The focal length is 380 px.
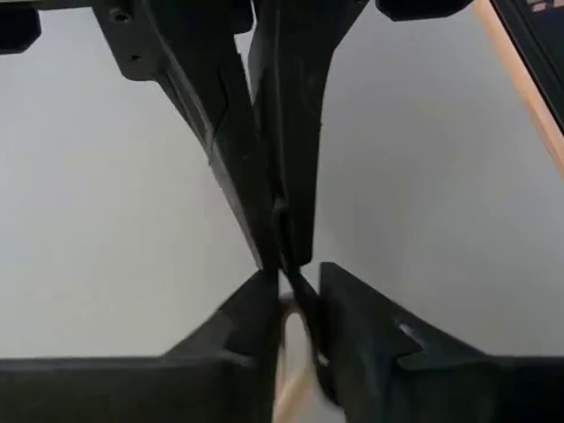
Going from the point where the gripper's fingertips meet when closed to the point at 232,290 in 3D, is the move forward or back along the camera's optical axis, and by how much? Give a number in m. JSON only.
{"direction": "forward", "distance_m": 0.100}

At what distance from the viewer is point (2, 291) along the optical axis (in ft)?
0.738

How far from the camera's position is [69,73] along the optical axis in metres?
0.292

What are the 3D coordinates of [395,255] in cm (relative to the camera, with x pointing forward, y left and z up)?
(20.8, -6.1, -2.4)

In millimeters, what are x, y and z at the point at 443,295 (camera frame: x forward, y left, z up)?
(197, -82, -43)

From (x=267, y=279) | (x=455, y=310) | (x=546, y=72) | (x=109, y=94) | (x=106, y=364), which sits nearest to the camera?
(x=106, y=364)

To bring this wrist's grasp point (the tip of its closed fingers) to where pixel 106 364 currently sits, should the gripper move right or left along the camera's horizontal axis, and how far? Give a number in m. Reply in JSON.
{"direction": "left", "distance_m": 0.021}

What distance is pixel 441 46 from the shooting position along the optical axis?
0.260 meters

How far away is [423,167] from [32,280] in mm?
247

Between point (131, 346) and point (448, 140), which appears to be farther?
point (448, 140)

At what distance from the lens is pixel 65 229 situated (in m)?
0.237

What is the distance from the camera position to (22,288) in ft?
0.736

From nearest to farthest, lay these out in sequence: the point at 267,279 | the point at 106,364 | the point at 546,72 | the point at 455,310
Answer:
the point at 106,364, the point at 267,279, the point at 455,310, the point at 546,72

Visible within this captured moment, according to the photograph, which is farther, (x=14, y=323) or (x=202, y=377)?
(x=14, y=323)

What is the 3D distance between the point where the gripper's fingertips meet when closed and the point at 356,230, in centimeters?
11.3

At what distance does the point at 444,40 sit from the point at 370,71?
0.179 feet

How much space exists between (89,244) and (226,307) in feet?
0.621

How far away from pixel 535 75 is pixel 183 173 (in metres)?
0.228

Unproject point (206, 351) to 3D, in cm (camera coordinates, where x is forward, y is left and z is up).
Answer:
(5.9, 1.2, -2.2)

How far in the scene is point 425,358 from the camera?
57 mm

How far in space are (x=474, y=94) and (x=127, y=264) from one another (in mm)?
237

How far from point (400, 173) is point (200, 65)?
166 mm

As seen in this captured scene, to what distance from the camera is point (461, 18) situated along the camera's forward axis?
0.267 meters

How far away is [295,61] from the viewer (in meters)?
0.091

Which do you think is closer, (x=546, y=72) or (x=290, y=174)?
(x=290, y=174)

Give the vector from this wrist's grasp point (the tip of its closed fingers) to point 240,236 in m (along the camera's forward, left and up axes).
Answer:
(0.112, 0.029, 0.005)

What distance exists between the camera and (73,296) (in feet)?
0.717
